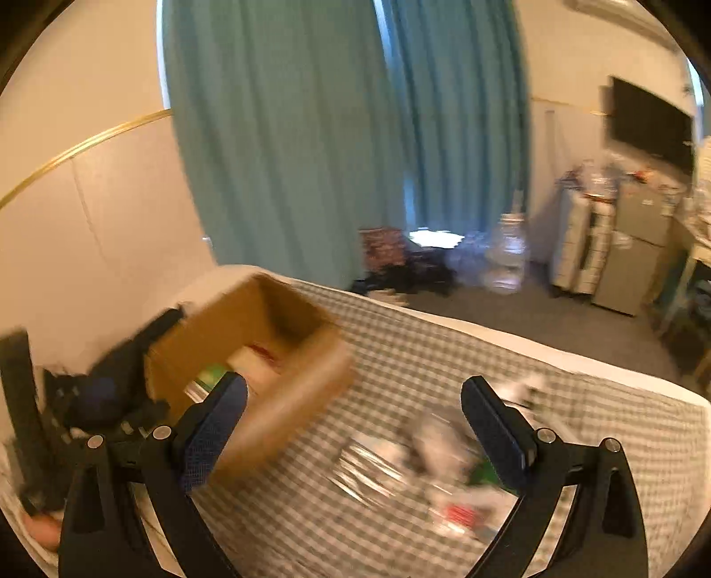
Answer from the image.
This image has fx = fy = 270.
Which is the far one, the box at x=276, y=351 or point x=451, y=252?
point x=451, y=252
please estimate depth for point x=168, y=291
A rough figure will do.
70 cm
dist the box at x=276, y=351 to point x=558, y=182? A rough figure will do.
186 cm
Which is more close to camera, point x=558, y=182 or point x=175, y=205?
point x=175, y=205
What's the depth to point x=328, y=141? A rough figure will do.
117 cm
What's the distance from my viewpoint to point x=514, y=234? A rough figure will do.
127 cm
